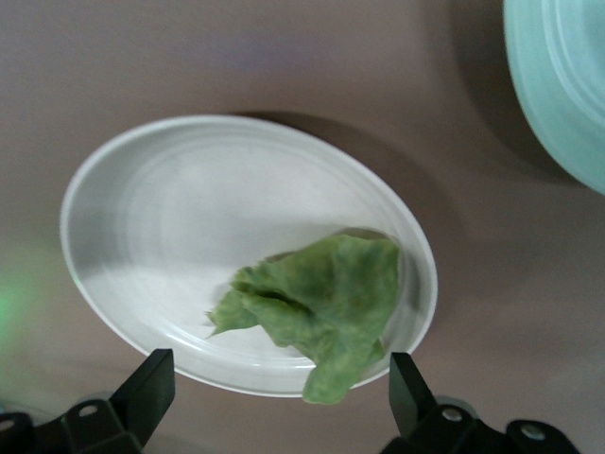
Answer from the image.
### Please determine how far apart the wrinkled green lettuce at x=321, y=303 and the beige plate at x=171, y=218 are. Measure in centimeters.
9.3 centimeters.

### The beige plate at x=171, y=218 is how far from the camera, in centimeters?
19.8 centimeters.

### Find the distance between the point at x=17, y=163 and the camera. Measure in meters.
0.193 meters.

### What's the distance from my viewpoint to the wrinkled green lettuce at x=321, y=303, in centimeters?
19.2 centimeters.

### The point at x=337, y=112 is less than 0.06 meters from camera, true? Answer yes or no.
No.

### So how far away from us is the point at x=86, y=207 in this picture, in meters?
0.180 meters.

